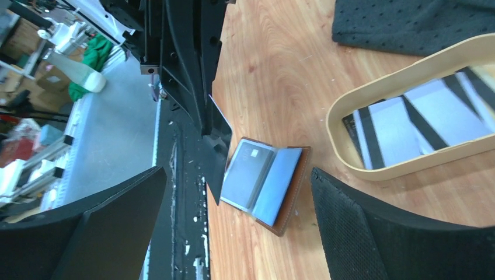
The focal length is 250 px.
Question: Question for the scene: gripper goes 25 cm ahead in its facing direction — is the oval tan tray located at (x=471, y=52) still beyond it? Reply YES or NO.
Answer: NO

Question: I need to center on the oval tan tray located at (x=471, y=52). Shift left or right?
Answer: Right for the oval tan tray located at (x=471, y=52).

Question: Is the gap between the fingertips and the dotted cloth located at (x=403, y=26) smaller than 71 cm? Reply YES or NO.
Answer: YES

